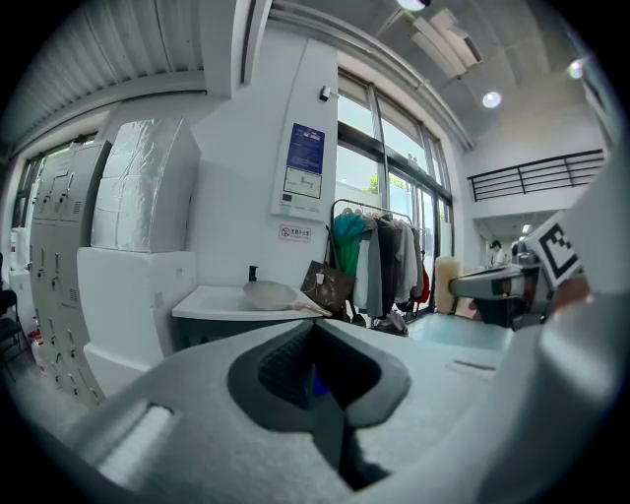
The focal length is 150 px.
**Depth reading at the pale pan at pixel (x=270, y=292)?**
32.1 inches.

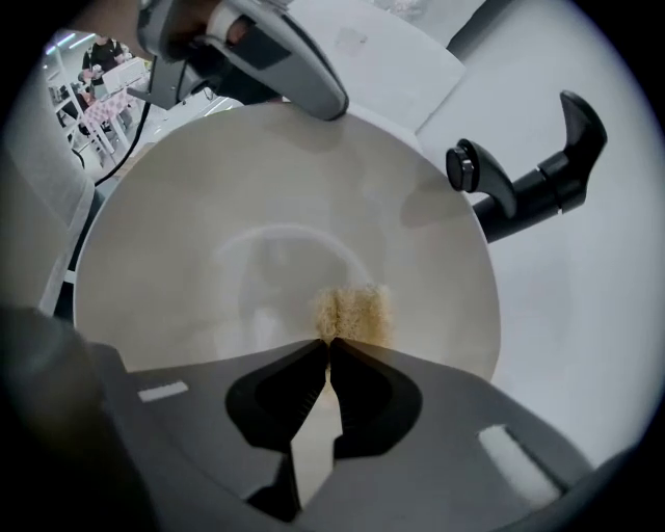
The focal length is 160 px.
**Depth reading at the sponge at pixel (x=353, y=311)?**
4.5 inches.

